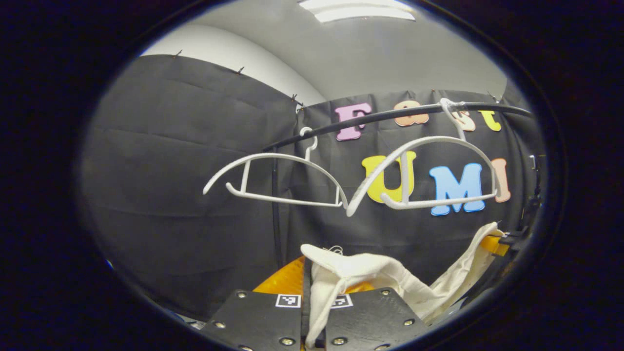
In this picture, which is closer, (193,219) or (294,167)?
(193,219)

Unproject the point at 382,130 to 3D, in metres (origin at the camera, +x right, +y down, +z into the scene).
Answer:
(0.467, -0.354, 0.895)

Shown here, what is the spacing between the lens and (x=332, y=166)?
1.013m

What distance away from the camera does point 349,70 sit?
6.046ft

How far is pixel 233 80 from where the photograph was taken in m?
0.834

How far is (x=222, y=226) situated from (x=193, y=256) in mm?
269

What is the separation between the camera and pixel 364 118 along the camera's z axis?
260 millimetres

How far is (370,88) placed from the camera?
2.117 meters

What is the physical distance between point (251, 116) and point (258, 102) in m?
0.187

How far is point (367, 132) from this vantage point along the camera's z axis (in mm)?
946

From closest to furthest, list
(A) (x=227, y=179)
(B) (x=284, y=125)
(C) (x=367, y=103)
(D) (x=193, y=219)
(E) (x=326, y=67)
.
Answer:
(D) (x=193, y=219), (A) (x=227, y=179), (C) (x=367, y=103), (B) (x=284, y=125), (E) (x=326, y=67)

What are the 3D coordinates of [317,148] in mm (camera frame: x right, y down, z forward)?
(43, -240, 1100)

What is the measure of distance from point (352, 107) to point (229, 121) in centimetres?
88.0

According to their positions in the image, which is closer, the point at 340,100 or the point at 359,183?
the point at 359,183

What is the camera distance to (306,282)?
0.091 metres

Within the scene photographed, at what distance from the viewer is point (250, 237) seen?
82.6 cm

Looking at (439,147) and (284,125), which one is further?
(284,125)

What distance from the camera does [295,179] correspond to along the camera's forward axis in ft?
3.561

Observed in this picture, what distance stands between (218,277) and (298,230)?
0.646 meters

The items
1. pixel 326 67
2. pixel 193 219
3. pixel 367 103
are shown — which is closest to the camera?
pixel 193 219

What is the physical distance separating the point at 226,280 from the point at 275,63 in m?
2.646

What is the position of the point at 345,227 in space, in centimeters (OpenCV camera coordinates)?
(20.6, 33.3, 86.3)

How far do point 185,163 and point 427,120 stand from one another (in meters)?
1.429
